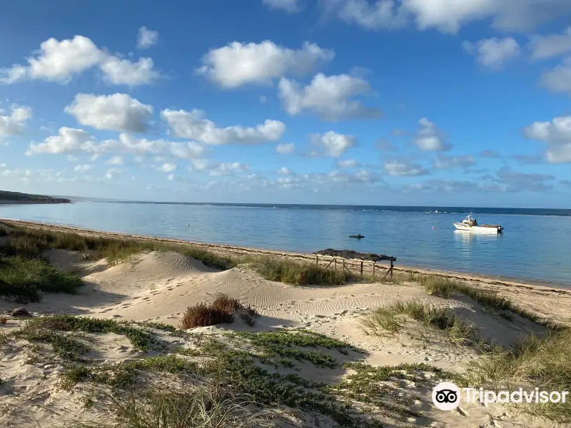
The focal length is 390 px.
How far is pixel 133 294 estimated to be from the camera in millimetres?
12685

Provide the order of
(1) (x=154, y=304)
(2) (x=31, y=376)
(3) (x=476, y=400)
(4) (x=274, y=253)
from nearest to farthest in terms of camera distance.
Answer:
(2) (x=31, y=376)
(3) (x=476, y=400)
(1) (x=154, y=304)
(4) (x=274, y=253)

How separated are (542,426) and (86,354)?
5.80 m

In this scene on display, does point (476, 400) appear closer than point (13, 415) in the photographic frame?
No

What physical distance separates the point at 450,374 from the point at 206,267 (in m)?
12.1

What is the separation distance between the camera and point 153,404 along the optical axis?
3.52 m

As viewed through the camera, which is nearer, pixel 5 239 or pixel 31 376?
pixel 31 376

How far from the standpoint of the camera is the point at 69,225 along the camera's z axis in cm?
4449

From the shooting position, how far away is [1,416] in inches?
142

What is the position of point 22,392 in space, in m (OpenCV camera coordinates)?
(-2.74, 1.86, 4.01)

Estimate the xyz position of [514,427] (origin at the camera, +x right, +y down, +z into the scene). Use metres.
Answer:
(2.66, 2.50, 4.70)

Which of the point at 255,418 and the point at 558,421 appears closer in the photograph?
the point at 255,418

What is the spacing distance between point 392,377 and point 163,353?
3463 millimetres

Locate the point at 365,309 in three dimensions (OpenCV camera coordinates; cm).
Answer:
(220, 265, 1102)

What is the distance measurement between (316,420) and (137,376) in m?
2.08

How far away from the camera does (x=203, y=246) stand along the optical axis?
29431 mm

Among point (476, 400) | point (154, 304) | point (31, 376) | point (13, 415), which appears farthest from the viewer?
point (154, 304)

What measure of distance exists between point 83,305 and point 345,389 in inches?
337

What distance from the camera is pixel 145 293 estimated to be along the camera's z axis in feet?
41.7

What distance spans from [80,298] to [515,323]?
13.2 metres

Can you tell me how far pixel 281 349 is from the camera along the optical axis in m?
6.64

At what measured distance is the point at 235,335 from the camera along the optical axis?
7.30m

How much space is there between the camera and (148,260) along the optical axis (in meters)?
16.0
